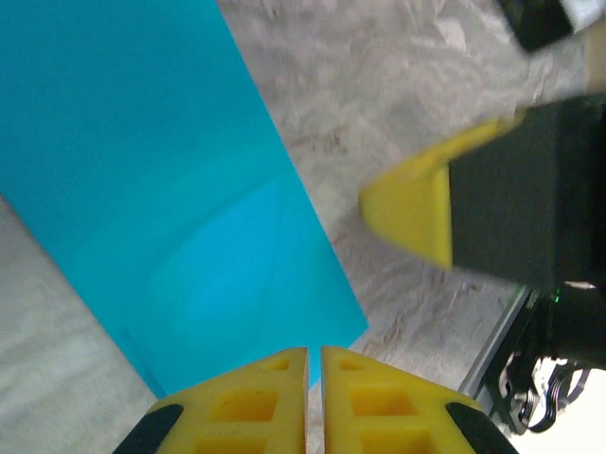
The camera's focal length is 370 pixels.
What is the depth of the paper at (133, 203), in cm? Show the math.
Physical span ≈ 9.8 cm
Edge pixels: (43, 246), (278, 135)
Span in the image = √((278 − 43)² + (246 − 135)²) = 260 px
Depth = focal length × physical span ÷ span in the image = 370 × 9.8 ÷ 260 = 13.9 cm
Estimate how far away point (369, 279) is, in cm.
20.0
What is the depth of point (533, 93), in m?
0.32
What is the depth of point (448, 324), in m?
0.24
